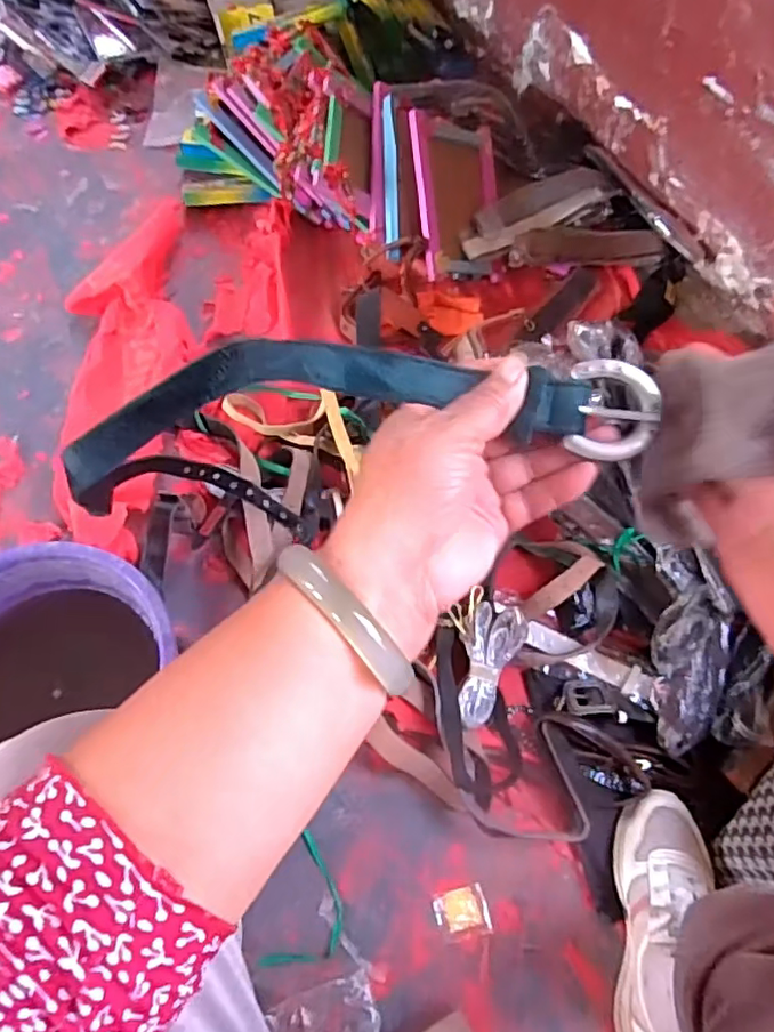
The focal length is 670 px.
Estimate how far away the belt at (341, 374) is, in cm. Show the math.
Opposite edges: (108, 419), (641, 452)
Real size ≈ 26.4 cm
Size in pixels = √((641 − 108)² + (452 − 419)²) = 534 px
Distance = focal length × real size / size in pixels = 670 × 26.4 / 534 = 33.1 cm
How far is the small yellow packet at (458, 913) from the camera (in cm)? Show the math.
Opposite edges: (435, 920), (488, 906)
Real size ≈ 5.7 cm
Size in pixels = √((488 − 435)² + (920 − 906)²) = 55 px
Distance = focal length × real size / size in pixels = 670 × 5.7 / 55 = 69.4 cm
